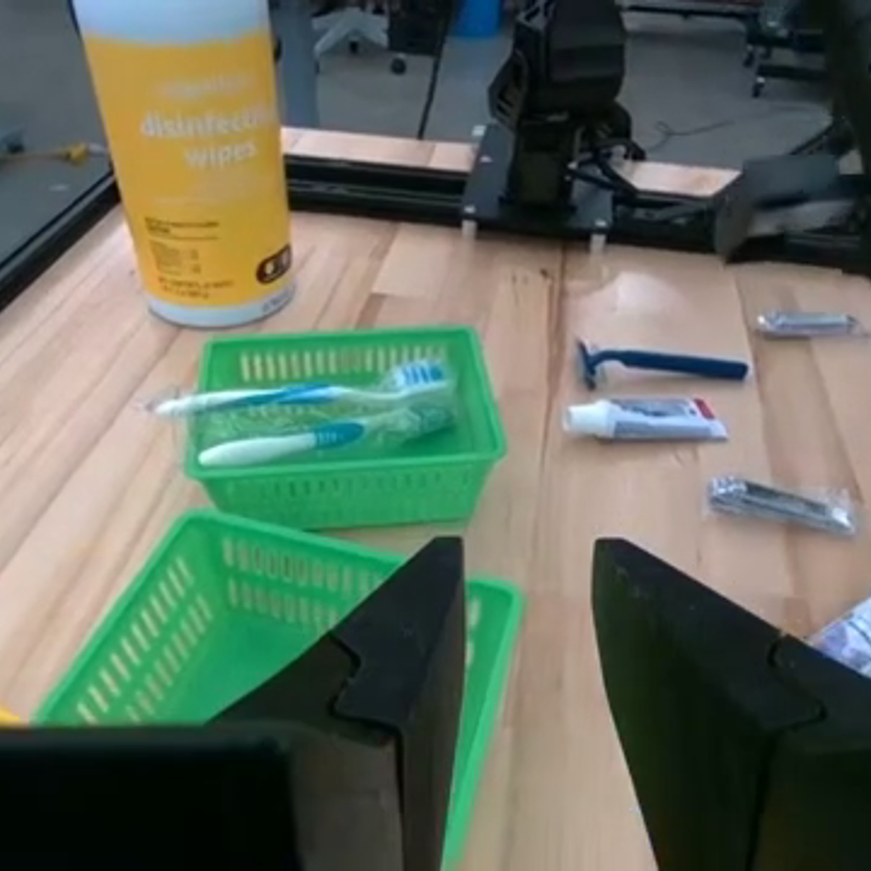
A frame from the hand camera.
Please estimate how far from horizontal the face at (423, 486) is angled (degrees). 83 degrees.
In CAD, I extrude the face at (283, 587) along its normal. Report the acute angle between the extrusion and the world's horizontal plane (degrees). 10 degrees.
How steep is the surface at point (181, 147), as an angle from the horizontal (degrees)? 89 degrees.
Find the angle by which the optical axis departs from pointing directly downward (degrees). 48 degrees.
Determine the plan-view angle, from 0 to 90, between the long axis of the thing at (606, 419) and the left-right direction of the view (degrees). 6 degrees.
